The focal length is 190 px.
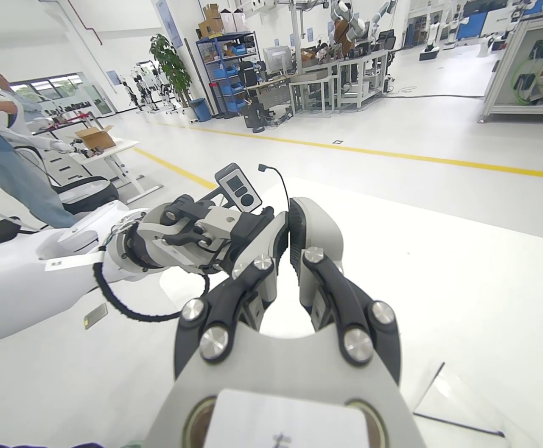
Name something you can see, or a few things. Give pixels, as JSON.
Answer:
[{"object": "ribbed black cable", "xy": [144, 317]}, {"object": "white tag", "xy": [70, 262]}]

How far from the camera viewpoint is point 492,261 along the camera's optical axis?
40.2 centimetres

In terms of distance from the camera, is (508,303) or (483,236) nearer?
(508,303)

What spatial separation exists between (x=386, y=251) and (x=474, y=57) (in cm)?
706.5

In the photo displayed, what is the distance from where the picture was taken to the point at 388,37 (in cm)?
358.4

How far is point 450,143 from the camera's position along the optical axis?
212.1 cm

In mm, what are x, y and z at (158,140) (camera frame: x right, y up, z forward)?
(-3076, 1635, 4479)

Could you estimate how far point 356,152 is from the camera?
237.1 centimetres

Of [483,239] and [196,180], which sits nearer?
[483,239]

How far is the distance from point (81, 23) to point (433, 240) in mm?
8506

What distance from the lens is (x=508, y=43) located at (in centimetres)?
191.8

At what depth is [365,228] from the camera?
0.535 m

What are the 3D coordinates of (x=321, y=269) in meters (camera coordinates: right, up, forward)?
(0.015, -0.026, 0.081)

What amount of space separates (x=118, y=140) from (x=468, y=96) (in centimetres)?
532.3

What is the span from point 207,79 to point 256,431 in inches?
233.67

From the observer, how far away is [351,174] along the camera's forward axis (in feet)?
6.614

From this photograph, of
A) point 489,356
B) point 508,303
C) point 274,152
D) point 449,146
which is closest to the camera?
point 489,356

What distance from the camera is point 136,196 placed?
2421 mm
